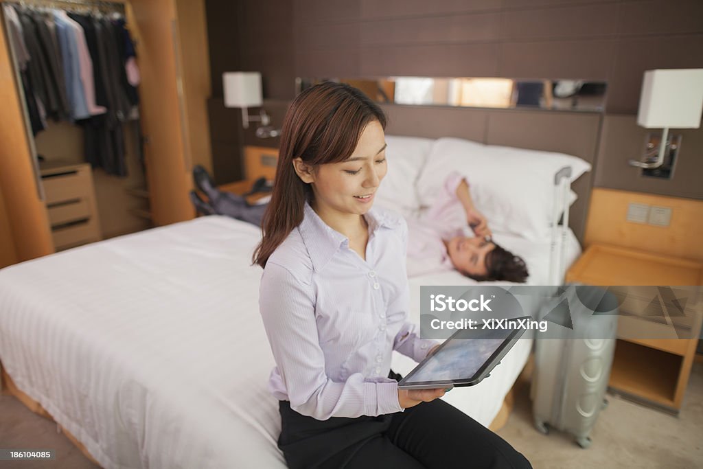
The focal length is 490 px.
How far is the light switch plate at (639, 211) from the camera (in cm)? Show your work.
Opposite edges: (627, 212), (648, 212)
Physical size across the view ≈ 10.2 cm
Size in pixels = 648 - 627 = 21 px
Depth = focal length · physical size / size in pixels = 490 · 10.2 / 21 = 238.0 cm
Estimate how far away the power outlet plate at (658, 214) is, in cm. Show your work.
Opposite edges: (648, 216), (671, 216)
Physical size across the view ≈ 10.4 cm
Size in pixels = 671 - 648 = 23 px
Depth = focal length · physical size / size in pixels = 490 · 10.4 / 23 = 221.6 cm
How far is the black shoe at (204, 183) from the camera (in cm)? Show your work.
Opposite edges: (195, 166), (212, 199)
Physical size across the view ≈ 25.5 cm
Size in pixels = √((212 - 195)² + (199 - 166)²) = 37 px
Depth = focal length · physical size / size in pixels = 490 · 25.5 / 37 = 337.7 cm
